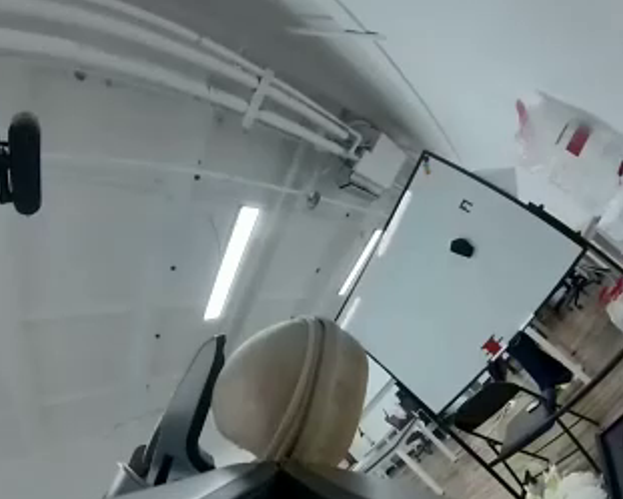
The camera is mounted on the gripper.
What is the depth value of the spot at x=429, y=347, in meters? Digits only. 1.6
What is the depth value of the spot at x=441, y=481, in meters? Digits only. 2.8
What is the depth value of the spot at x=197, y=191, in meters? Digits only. 3.0
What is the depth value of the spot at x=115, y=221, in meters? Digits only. 2.5
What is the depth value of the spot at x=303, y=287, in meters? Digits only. 5.1
